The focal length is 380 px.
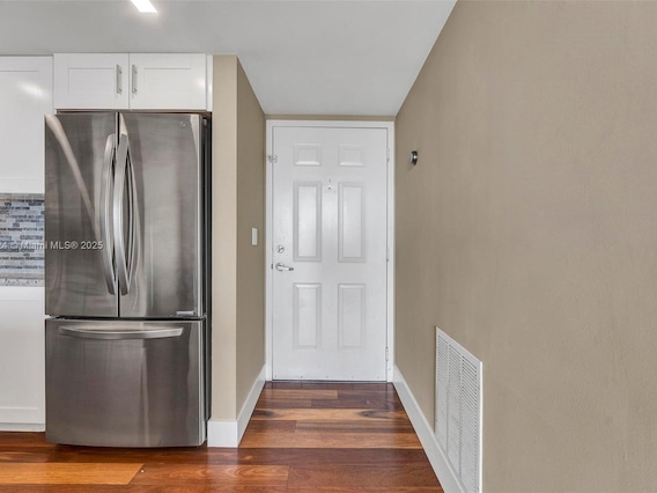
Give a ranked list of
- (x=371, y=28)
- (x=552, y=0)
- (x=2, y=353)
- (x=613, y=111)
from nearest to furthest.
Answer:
(x=613, y=111)
(x=552, y=0)
(x=371, y=28)
(x=2, y=353)

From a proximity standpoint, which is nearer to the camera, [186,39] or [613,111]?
[613,111]

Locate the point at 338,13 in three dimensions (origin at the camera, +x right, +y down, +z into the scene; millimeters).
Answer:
(44, -1062, 1716)

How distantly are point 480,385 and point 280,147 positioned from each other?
242 cm

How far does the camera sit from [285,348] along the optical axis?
320 centimetres

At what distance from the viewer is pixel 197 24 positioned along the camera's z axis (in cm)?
183

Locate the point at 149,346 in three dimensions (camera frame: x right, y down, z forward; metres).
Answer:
(-0.97, 0.54, 2.03)

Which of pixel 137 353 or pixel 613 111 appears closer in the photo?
pixel 613 111

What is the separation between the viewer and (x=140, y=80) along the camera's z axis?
211cm

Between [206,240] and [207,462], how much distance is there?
3.93 feet

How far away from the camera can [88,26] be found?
73.0 inches

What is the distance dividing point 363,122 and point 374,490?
8.54ft

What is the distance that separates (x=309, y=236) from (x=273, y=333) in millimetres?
878

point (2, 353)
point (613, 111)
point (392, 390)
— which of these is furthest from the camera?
point (392, 390)

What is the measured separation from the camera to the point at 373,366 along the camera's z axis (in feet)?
10.5

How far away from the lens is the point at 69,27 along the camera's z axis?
187cm

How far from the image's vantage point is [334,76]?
239cm

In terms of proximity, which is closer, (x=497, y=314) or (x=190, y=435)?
(x=497, y=314)

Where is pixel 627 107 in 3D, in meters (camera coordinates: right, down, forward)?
(0.57, -0.27, 0.72)

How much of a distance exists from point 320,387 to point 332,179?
67.5 inches

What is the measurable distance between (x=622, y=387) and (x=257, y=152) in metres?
2.58

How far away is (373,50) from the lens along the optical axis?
205cm

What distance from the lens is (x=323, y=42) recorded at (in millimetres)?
1968
